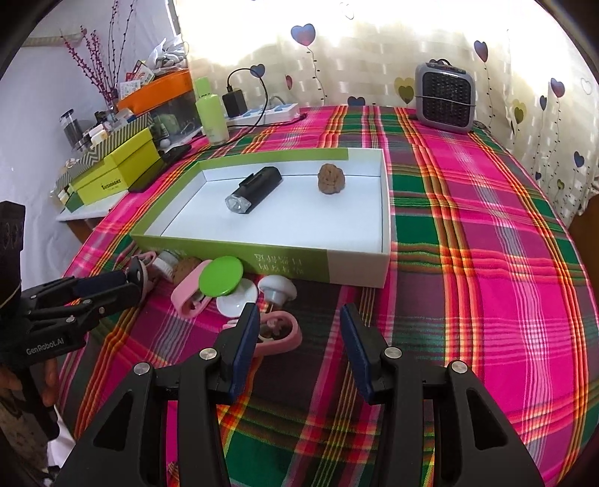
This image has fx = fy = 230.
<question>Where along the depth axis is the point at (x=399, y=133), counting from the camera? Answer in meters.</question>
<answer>0.327 m.</answer>
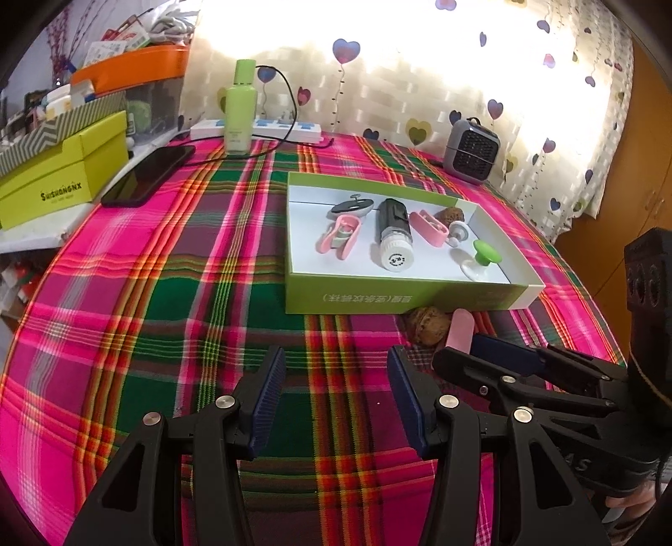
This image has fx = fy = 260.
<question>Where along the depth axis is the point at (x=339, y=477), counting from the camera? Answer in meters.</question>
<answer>0.101 m.</answer>
